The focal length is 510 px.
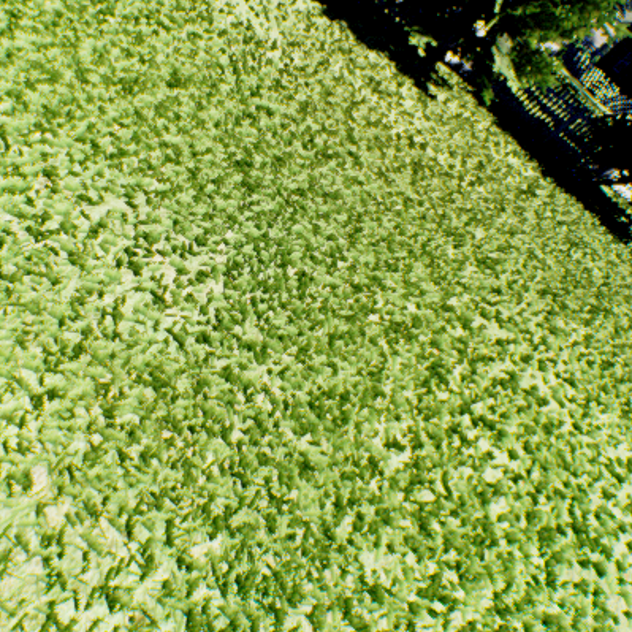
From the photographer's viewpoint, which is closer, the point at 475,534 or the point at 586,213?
the point at 475,534

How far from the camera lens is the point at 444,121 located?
32.5 feet

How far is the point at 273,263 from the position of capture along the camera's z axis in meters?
4.32

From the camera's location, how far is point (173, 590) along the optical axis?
8.30ft

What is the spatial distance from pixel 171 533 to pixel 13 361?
1170mm

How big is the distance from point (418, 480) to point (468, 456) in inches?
30.4

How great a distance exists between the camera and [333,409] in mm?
3782

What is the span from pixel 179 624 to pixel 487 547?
2.49 m

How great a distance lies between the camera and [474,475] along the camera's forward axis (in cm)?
455

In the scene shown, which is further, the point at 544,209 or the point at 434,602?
the point at 544,209

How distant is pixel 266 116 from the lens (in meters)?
5.48

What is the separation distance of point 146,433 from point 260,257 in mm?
1836

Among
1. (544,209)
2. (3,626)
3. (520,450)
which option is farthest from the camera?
(544,209)

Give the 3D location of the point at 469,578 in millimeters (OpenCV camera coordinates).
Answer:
(974, 1684, 3810)

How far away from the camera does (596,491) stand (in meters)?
5.57

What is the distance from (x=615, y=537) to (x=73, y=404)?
16.3 ft

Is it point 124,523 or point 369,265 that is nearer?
point 124,523

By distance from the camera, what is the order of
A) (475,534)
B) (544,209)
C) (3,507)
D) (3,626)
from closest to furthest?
(3,626) < (3,507) < (475,534) < (544,209)

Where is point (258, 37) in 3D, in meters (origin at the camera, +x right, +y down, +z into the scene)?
(-0.80, -3.97, 6.65)

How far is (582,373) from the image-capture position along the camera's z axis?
7105 mm

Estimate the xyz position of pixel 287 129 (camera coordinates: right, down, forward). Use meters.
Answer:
(-0.34, -2.24, 5.77)

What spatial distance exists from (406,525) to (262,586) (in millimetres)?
1288

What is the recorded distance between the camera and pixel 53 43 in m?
3.88
